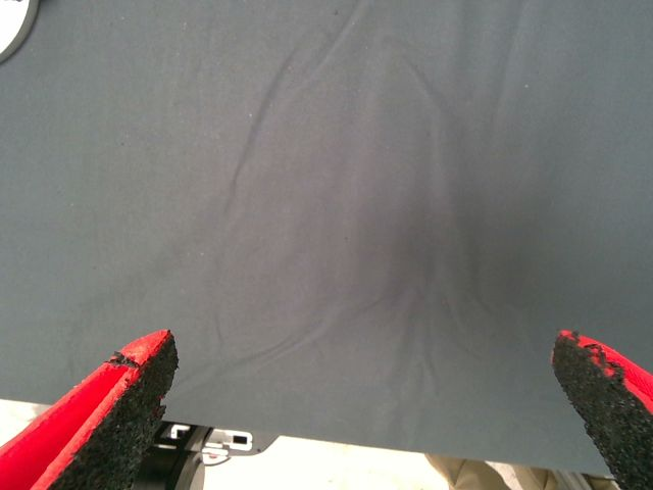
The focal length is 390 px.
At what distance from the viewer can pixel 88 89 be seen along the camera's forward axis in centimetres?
25.1

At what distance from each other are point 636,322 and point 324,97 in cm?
28.4

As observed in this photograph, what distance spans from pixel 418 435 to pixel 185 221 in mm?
259

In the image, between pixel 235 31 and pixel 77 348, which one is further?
pixel 77 348

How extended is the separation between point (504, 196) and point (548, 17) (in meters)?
0.111

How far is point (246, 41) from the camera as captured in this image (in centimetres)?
24.3

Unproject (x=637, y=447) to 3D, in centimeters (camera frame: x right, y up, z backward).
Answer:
(5.6, -3.8, -7.2)

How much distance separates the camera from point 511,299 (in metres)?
0.290

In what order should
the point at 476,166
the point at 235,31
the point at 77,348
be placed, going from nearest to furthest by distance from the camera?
the point at 235,31 → the point at 476,166 → the point at 77,348

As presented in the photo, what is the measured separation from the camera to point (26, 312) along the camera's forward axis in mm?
304

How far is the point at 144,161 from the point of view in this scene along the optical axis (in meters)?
0.265

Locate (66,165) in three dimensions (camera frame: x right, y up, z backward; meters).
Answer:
(-0.183, 0.051, -0.266)

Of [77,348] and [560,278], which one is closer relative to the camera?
[560,278]

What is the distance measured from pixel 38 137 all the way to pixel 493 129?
304mm

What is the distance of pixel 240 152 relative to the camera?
0.262 metres

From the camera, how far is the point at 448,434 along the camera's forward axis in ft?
1.084

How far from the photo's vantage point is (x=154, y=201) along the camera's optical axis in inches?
10.76

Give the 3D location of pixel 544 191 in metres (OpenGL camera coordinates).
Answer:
(0.145, 0.033, -0.266)

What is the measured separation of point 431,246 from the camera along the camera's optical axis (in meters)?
0.280

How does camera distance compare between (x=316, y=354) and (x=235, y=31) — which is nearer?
(x=235, y=31)

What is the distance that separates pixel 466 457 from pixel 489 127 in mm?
277

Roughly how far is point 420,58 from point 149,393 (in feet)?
0.779

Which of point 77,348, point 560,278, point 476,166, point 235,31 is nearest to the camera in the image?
point 235,31
